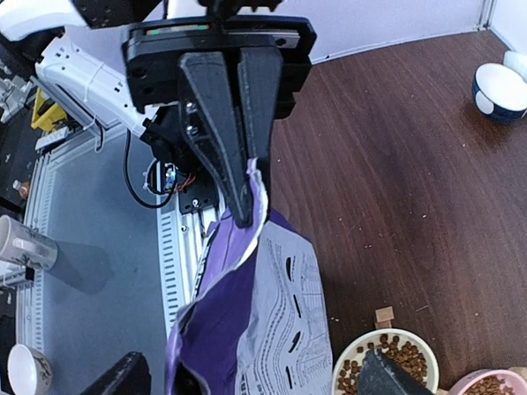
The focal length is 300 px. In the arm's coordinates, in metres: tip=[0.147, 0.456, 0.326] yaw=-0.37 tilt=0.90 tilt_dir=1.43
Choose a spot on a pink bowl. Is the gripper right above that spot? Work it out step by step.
Pink bowl: at (465, 383)
Where the gripper would land: (300, 355)
Offset right in the image: about 0.182 m
Offset up in the image: about -0.070 m
Image right, in the arm's axes = (cos(yaw), sin(yaw)) = (cos(-0.37), sin(-0.37)) = (0.932, -0.362)
Image up, in the arm's axes = (-sin(yaw), cos(yaw)) = (0.362, 0.932)
Move = offset right * image right + offset up * image up = 0.182 * (0.932, -0.362) + (-0.070) * (0.362, 0.932) = (0.144, -0.131) m
New position = tip + move = (0.147, 0.456) + (0.144, -0.131) = (0.291, 0.325) m
Distance to move = sqrt(0.144^2 + (-0.131)^2) = 0.195 m
Lined up (within 0.02 m)? 0.195 >= 0.02, so no
